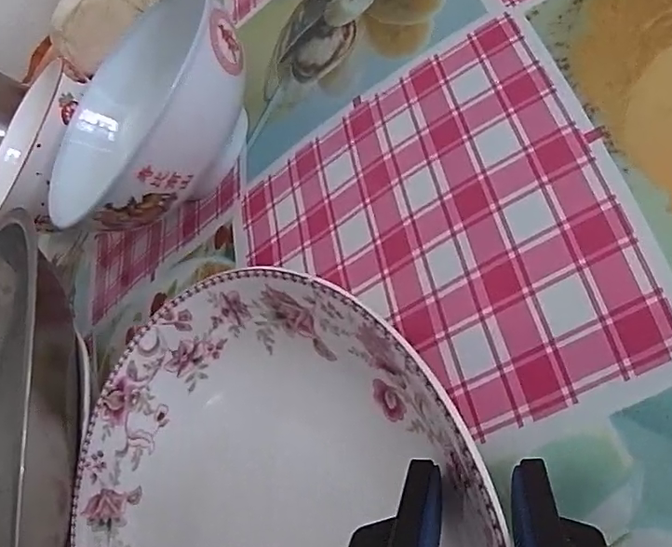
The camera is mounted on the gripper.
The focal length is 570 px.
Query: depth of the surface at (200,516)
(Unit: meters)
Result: 0.178 m
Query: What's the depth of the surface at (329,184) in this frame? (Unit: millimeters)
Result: 195 mm
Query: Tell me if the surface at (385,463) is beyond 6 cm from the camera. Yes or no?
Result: Yes
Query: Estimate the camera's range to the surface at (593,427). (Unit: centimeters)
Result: 11.2 cm
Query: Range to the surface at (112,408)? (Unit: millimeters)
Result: 194 mm
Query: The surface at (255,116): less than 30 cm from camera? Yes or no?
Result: Yes
